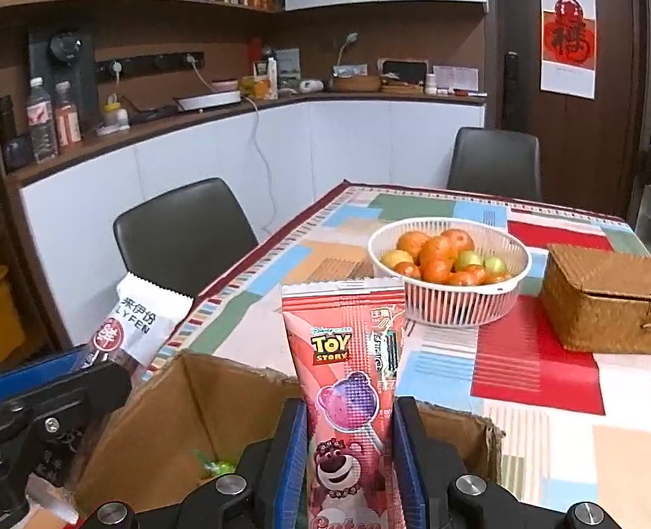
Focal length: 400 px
Looking at this photo, what's the depth of the spot at pixel (209, 429)? Answer in a sentence. -> By my estimate, the spot at pixel (209, 429) is 12.4 in from the camera.
Quick one: depth of the spot at pixel (356, 355)? Answer in a sentence. -> The spot at pixel (356, 355) is at a depth of 4.8 in.
For the spot at pixel (293, 46) and the spot at pixel (274, 125), whose distance to the camera is larger? Answer in a sentence. -> Seen from the camera, of the spot at pixel (293, 46) and the spot at pixel (274, 125) the further one is the spot at pixel (293, 46).
How far away does the spot at pixel (211, 433) sit from the point where this was shot? Answer in a sentence. -> The camera is separated from the spot at pixel (211, 433) by 12.5 in.
depth from camera for the spot at pixel (220, 436)
Answer in a sentence. -> The spot at pixel (220, 436) lies at roughly 12.4 in from the camera.
